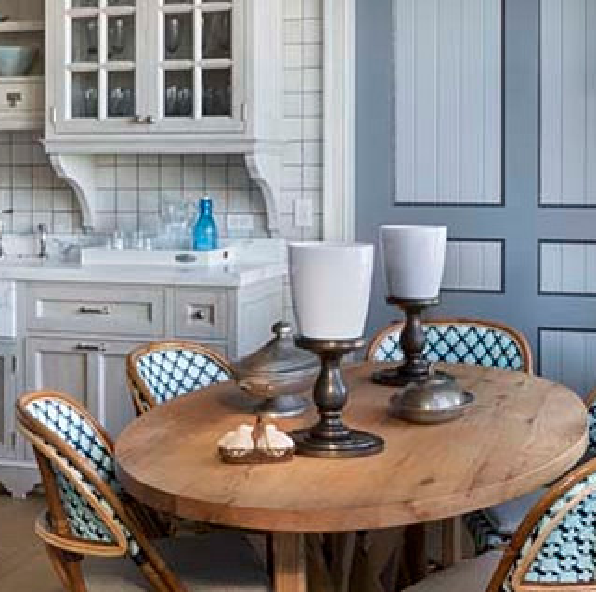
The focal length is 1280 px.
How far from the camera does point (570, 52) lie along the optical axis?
193 inches

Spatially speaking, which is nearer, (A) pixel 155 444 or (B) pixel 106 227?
(A) pixel 155 444

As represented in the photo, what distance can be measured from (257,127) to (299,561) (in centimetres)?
273

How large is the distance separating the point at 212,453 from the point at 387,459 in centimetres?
34

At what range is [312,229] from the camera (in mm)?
5208

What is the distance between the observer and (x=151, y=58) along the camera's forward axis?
4.93 meters

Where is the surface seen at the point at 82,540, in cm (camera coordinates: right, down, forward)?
(-42, 48, 255)

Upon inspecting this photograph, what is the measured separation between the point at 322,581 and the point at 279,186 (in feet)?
9.01

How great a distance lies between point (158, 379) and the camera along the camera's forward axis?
340 cm

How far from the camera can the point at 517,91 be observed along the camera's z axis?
496cm

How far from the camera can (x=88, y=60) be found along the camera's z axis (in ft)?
16.5

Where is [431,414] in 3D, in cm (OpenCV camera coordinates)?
(29, 26, 287)

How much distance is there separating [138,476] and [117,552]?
0.68 ft

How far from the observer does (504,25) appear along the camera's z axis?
16.3ft

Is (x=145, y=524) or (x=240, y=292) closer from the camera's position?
(x=145, y=524)

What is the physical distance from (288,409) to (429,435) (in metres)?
0.34

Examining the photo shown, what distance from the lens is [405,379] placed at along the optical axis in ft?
10.9

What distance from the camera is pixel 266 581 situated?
266 cm

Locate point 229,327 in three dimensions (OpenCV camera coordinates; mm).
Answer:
(-253, 115, 4720)

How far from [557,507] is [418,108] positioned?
2969 millimetres

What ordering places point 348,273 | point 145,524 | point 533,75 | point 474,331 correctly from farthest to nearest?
point 533,75 → point 474,331 → point 145,524 → point 348,273

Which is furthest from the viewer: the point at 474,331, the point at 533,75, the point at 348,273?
the point at 533,75
